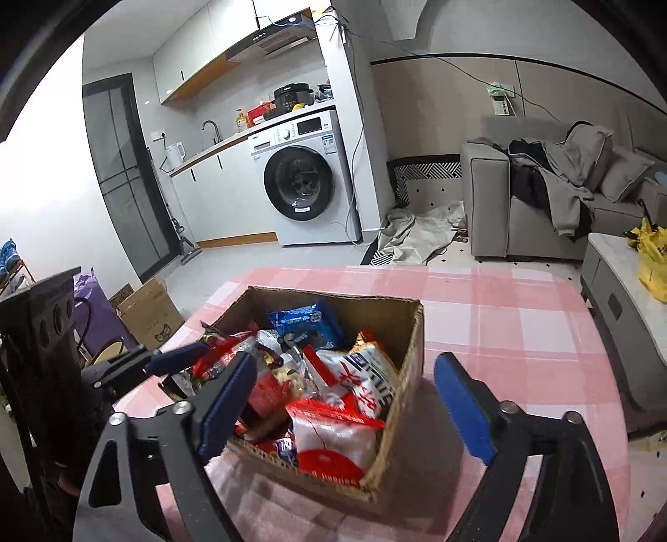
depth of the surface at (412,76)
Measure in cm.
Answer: 154.2 cm.
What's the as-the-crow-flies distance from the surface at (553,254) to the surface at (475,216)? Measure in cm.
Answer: 53.0 cm.
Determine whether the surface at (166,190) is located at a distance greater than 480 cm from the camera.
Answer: No.
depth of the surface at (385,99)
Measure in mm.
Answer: 1750 mm.
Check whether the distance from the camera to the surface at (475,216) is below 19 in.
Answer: No.
